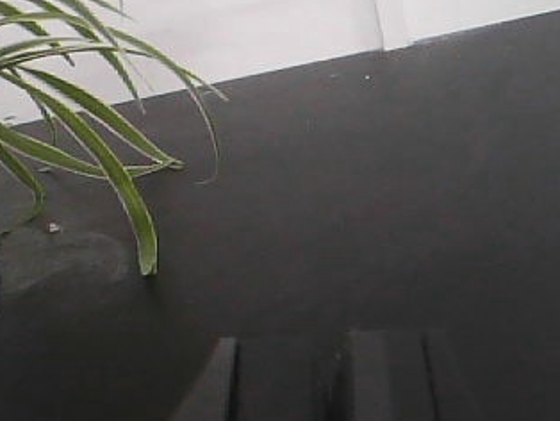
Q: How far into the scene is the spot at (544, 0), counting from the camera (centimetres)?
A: It's about 83.9 cm away.
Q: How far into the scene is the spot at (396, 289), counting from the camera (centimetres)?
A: It's about 45.8 cm away.
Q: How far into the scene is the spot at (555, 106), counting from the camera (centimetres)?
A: It's about 63.4 cm away.
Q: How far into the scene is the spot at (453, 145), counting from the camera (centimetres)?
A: It's about 61.0 cm away.
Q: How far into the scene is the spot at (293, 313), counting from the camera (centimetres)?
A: It's about 46.2 cm away.
